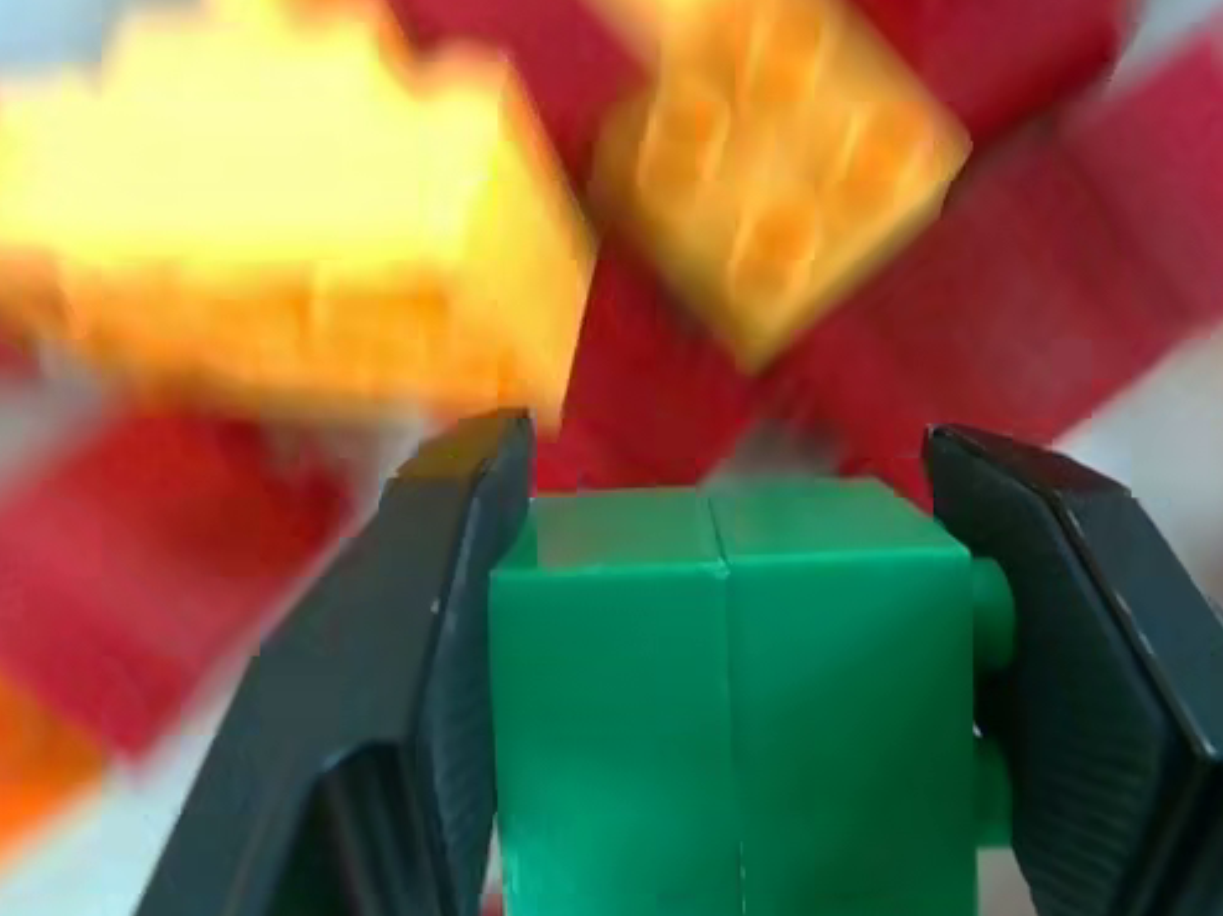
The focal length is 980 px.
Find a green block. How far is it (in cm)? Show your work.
Position in the image: (610, 590)
Opposite edges: (496, 726), (729, 715)
Size in the image = sqrt((729 - 496)^2 + (726 - 715)^2) = 233 px
Real size ≈ 1.9 cm
Depth = focal length * real size / size in the image = 980 * 1.9 / 233 = 8.0 cm
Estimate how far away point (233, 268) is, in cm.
9.0
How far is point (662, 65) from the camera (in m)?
0.107
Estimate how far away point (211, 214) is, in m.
0.092
